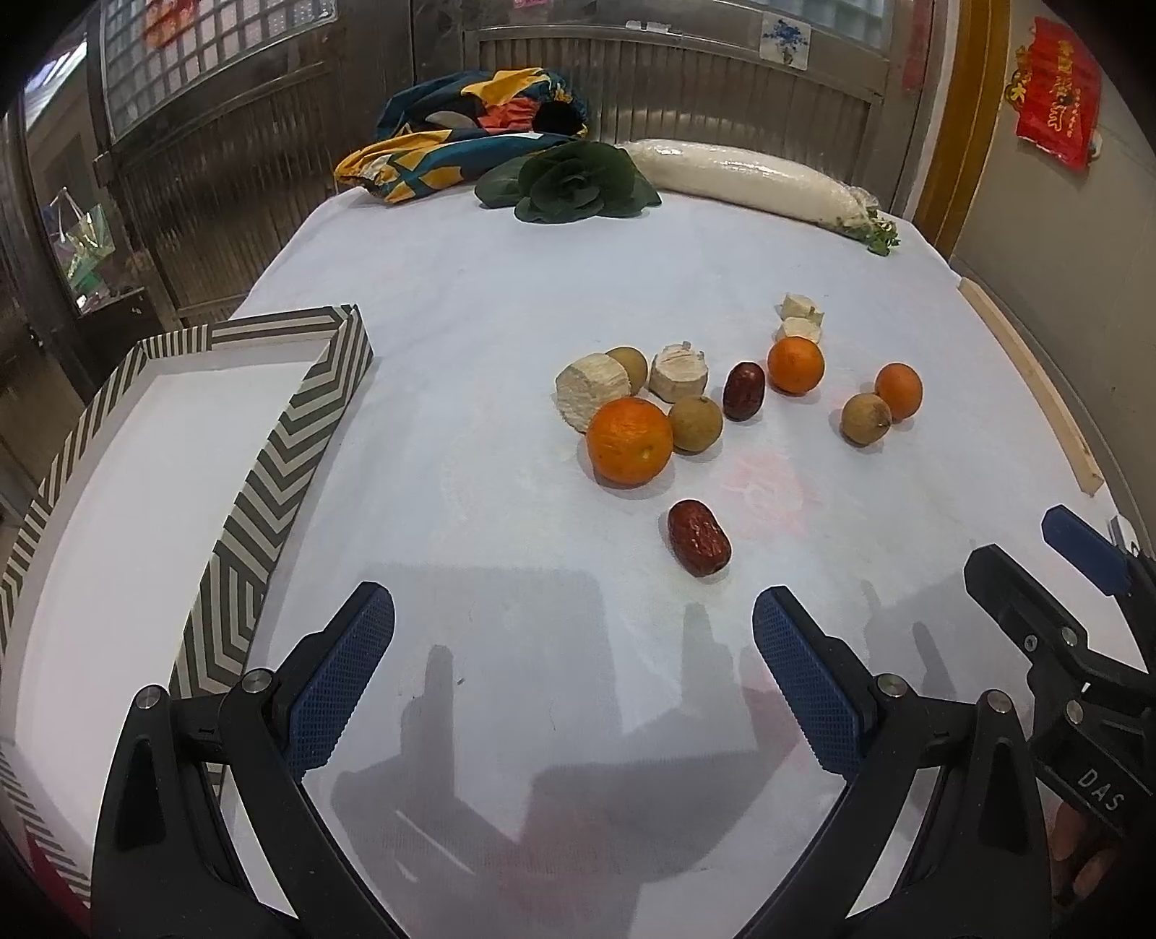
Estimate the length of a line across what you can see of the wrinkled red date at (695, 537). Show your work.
True size ≈ 1.9 cm
Edge pixels: (674, 551), (718, 523)
Size in the image = √((718 − 674)² + (551 − 523)²) = 52 px
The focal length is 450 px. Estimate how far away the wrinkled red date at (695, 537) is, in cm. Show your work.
Distance = focal length × true size / size in the image = 450 × 1.9 / 52 = 16.4 cm
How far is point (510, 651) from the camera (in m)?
0.140
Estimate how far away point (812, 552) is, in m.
0.164
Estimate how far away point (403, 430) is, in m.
0.199
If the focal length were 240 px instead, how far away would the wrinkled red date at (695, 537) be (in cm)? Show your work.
Distance = focal length × true size / size in the image = 240 × 1.9 / 52 = 8.8 cm
